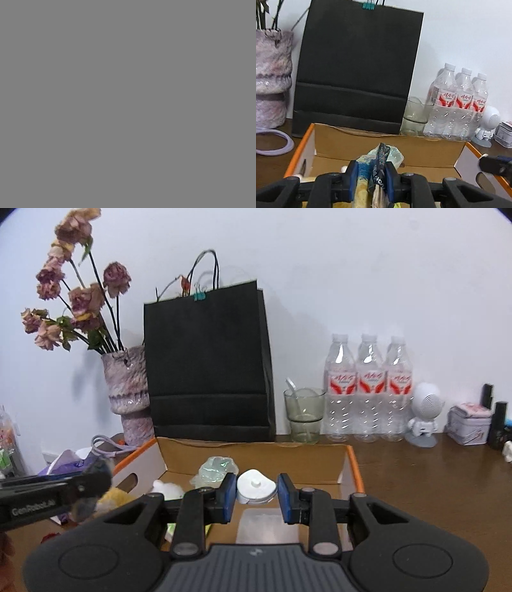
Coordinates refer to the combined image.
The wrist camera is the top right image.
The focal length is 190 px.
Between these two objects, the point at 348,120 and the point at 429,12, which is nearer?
the point at 348,120

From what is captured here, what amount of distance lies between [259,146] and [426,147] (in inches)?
13.51

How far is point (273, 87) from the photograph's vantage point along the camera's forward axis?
1.232ft

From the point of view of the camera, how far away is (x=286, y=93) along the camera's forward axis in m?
0.467

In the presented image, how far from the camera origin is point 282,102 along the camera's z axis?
432 millimetres

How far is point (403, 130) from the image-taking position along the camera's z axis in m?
0.536

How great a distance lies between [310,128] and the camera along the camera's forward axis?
0.311 m

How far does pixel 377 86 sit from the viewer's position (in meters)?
0.421

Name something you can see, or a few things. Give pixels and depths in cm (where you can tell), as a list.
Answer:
- black paper bag (357, 65): 40.4 cm
- open cardboard box (441, 153): 39.0 cm
- crumpled snack packet (378, 177)

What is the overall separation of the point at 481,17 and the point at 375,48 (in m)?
0.386

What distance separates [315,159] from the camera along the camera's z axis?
0.340 metres

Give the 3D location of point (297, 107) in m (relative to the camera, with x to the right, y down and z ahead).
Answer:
(-0.188, 0.004, 0.393)

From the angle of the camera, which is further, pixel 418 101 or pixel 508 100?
pixel 508 100

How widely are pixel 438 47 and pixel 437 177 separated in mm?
357

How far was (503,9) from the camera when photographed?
0.525 metres

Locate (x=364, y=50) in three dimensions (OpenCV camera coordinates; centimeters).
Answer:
(-3.9, -11.3, 40.0)

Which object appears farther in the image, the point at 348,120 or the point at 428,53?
the point at 428,53

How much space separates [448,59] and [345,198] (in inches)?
21.19
